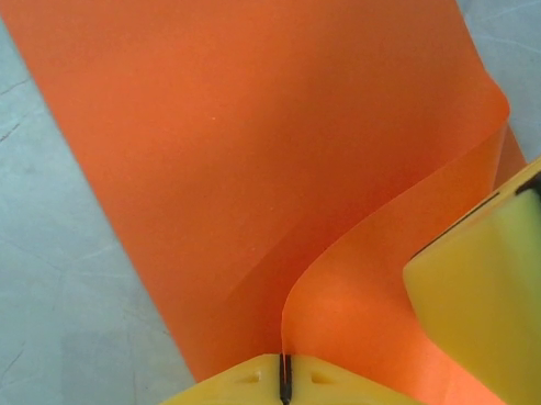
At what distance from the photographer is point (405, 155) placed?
0.332 feet

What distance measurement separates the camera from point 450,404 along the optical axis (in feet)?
0.331

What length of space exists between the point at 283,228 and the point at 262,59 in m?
0.038

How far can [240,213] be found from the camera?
0.094m

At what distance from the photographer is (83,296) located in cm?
8.8

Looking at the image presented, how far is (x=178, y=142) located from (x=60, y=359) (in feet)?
0.165

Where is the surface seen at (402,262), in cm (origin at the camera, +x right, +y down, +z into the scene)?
(3.1, 1.4, 9.9)

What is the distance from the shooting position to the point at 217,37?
0.095m

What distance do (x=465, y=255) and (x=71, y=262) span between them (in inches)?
2.90

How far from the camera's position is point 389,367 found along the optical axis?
9.7 cm

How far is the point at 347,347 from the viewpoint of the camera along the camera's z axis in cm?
9.6

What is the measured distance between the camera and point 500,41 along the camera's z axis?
0.352 ft

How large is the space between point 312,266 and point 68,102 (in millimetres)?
61

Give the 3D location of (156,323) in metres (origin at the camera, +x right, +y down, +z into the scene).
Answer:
(-0.024, 0.025, 0.090)

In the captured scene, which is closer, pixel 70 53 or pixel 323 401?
pixel 323 401

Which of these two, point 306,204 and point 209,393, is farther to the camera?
point 306,204

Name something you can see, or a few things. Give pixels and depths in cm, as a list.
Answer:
- paper (269, 117): 9.6 cm
